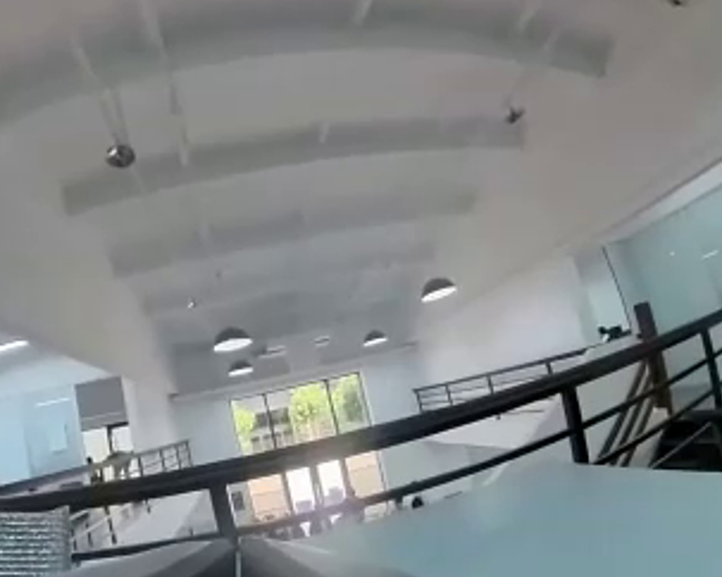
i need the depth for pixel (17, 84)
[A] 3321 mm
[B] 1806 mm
B
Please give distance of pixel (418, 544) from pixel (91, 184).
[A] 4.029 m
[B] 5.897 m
A
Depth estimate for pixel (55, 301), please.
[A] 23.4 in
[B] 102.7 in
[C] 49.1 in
B
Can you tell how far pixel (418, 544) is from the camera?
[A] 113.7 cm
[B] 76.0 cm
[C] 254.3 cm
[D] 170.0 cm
B
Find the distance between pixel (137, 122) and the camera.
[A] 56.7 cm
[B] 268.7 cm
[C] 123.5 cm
B
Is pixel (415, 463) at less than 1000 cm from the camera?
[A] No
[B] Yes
B
